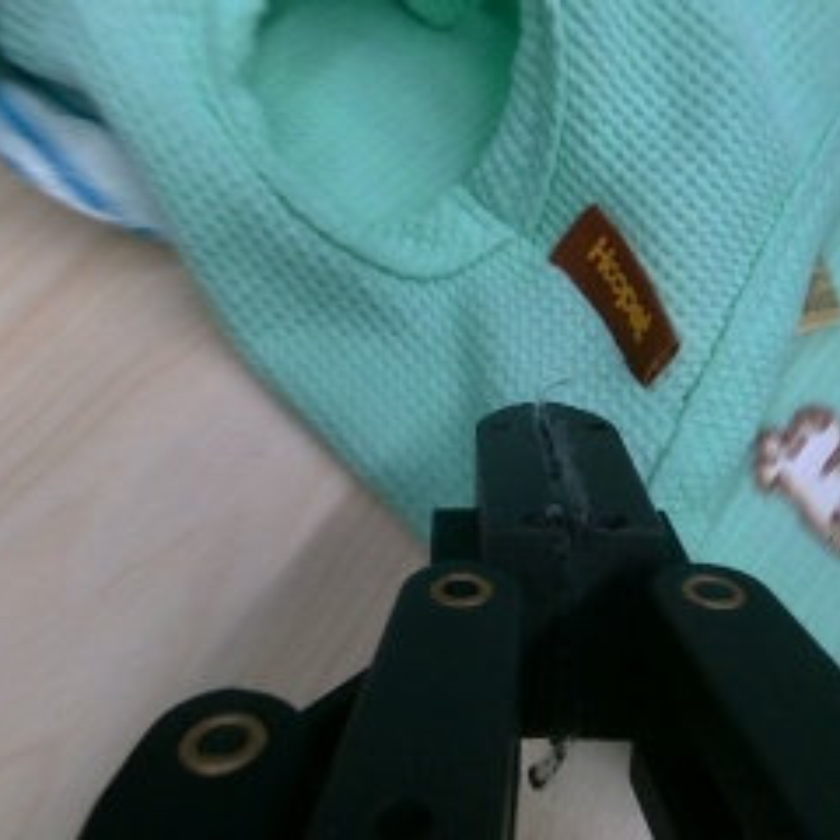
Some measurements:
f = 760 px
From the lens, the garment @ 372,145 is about 145mm away.
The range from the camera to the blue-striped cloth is 133mm.
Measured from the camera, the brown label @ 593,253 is 129mm away.
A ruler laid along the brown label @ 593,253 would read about 28mm.
